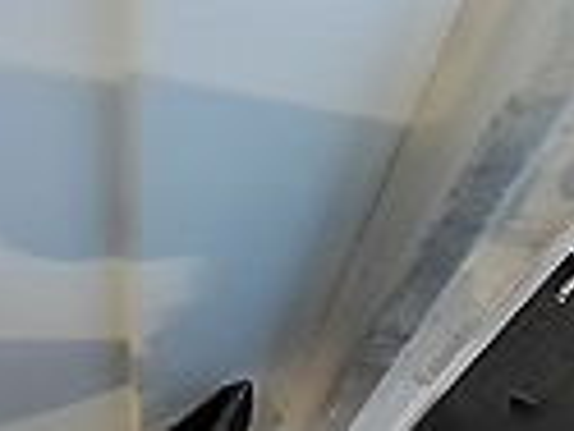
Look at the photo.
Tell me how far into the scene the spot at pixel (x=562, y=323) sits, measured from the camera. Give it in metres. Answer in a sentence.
The z-distance from the camera to the spot at pixel (x=562, y=323) is 1.584 m.
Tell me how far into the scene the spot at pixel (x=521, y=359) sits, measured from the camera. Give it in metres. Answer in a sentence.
The z-distance from the camera to the spot at pixel (x=521, y=359) is 1.410 m.
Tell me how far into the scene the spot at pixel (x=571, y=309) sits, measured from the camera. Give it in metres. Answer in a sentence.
The z-distance from the camera to the spot at pixel (x=571, y=309) is 1.657 m.
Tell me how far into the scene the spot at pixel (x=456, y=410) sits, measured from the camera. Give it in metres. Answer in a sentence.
The z-distance from the camera to the spot at pixel (x=456, y=410) is 1.216 m.
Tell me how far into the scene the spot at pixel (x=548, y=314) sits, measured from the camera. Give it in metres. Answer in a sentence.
The z-distance from the camera to the spot at pixel (x=548, y=314) is 1.615 m.
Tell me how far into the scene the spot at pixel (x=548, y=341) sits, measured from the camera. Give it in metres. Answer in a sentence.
The z-distance from the camera to the spot at pixel (x=548, y=341) is 1.498 m.
